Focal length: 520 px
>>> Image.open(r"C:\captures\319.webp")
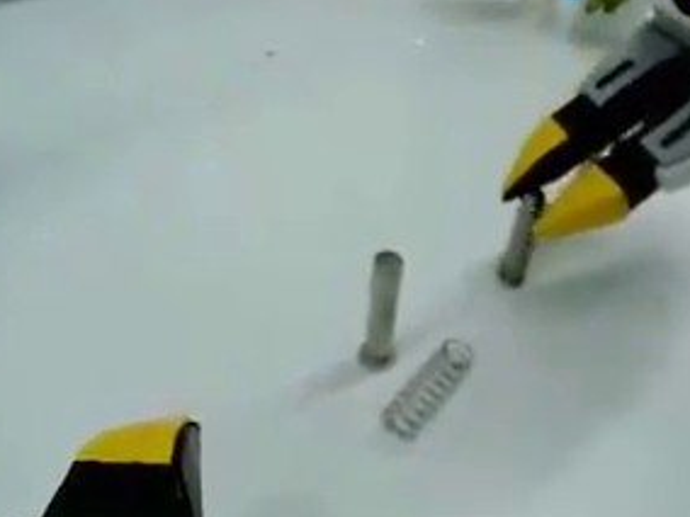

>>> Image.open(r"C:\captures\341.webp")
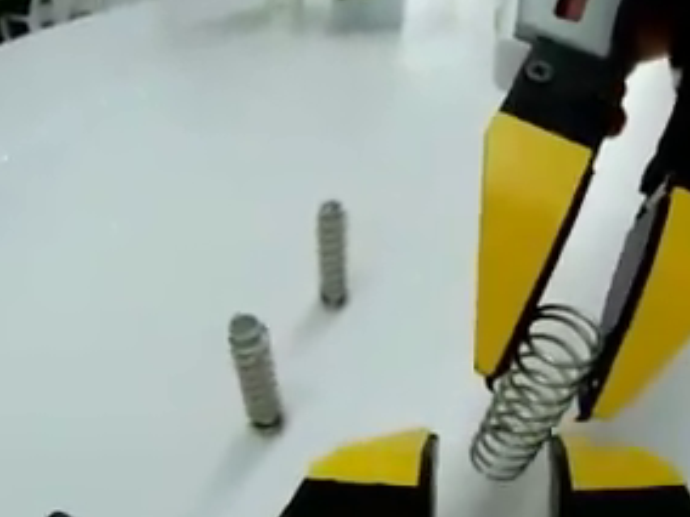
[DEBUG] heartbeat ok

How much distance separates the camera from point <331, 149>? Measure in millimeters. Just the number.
428
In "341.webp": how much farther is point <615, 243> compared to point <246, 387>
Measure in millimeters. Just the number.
114
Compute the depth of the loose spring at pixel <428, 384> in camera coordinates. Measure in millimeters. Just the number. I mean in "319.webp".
215
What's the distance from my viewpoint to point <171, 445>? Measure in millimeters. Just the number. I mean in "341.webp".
204
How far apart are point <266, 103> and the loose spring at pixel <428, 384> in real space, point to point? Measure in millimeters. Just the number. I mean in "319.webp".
321
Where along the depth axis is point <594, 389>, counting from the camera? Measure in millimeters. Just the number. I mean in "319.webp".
219
